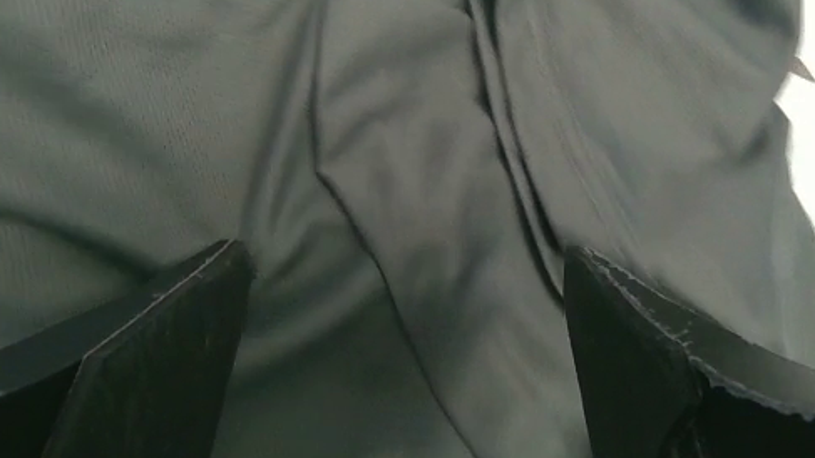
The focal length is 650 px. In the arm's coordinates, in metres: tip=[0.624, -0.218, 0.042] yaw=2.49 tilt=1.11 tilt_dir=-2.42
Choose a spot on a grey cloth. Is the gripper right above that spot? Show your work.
Grey cloth: pixel (487, 40)
Where the gripper would land: (373, 263)
Error right in the picture ≈ 0.032 m
Error up in the picture ≈ 0.066 m
Picture right, in the arm's axes = (cos(yaw), sin(yaw)) = (cos(2.49), sin(2.49)) = (-0.795, 0.606)
Picture up, in the arm's axes = (-sin(yaw), cos(yaw)) = (-0.606, -0.795)
Move = error right · picture right + error up · picture up = 0.032 · (-0.795, 0.606) + 0.066 · (-0.606, -0.795) = (-0.065, -0.033) m
Goal = tip + move = (0.624, -0.218) + (-0.065, -0.033) = (0.559, -0.251) m
Length of the move = √((-0.065)² + (-0.033)²) = 0.073 m
Lined up (within 0.02 m)? 0.073 ≥ 0.02, so no
